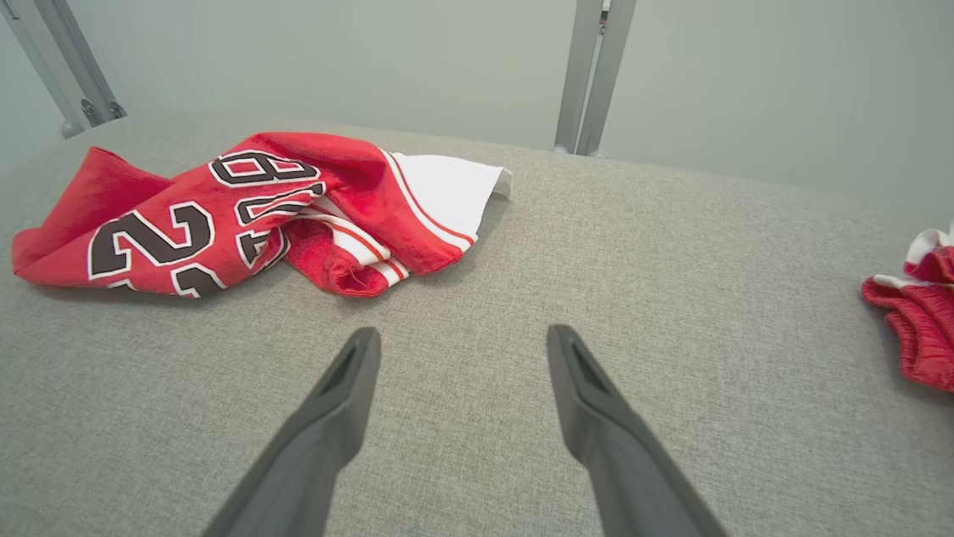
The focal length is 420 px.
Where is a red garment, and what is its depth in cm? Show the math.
Pixel: (336, 205)
Opposite edges: (48, 217), (482, 212)
Apparent size = sqrt((482 - 48)**2 + (217 - 212)**2) = 434 px
True size ~ 29.4 cm
Distance from the camera = focal length * true size / apparent size = 420 * 29.4 / 434 = 28.5 cm
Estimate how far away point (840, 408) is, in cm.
22.0
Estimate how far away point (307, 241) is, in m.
0.287
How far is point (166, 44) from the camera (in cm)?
79.1
